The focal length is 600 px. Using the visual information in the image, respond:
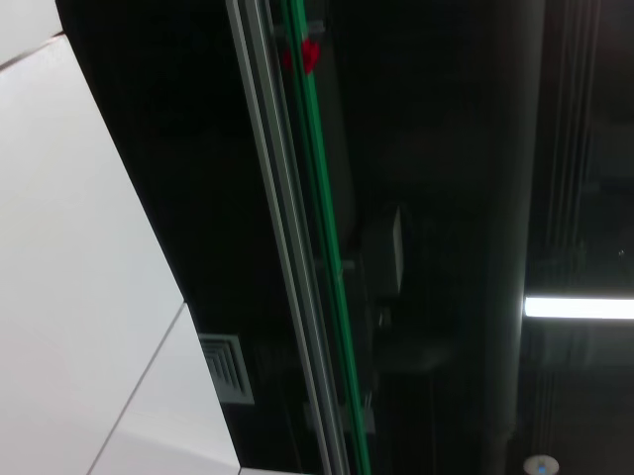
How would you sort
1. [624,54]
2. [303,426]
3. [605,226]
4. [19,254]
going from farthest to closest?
[303,426]
[605,226]
[624,54]
[19,254]

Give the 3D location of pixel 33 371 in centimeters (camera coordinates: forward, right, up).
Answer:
(57.9, -26.4, -12.4)

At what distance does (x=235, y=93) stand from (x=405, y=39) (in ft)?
2.101

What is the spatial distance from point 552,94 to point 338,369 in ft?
4.683

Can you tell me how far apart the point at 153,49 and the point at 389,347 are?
5.741 ft

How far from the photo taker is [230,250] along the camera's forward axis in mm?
2533

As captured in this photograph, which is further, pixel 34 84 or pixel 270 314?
pixel 270 314

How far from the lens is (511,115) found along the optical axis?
2.241 m

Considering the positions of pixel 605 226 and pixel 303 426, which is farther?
pixel 303 426

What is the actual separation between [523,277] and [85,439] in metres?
2.314

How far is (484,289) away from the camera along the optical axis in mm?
2694

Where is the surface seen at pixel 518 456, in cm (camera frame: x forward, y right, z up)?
(351.8, 119.9, -124.8)

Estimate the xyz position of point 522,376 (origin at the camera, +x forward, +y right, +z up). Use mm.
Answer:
(3182, 1107, -711)

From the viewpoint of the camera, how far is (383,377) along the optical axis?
122.30 inches

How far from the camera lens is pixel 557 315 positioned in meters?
2.778

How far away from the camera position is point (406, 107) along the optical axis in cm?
230.7

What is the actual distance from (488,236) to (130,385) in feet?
6.770

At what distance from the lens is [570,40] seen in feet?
6.878

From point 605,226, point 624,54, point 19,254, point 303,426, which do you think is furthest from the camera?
point 303,426

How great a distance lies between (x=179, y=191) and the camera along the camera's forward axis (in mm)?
2442

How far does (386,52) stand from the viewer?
2213 mm

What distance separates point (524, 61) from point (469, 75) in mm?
190
